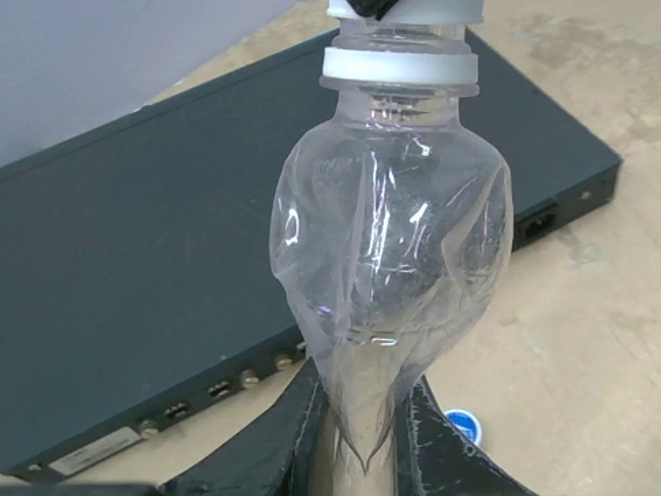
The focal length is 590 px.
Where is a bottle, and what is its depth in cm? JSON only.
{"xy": [394, 193], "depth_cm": 11.2}
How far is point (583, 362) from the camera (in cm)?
37.7
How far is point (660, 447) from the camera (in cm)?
34.0
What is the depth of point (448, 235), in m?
0.114
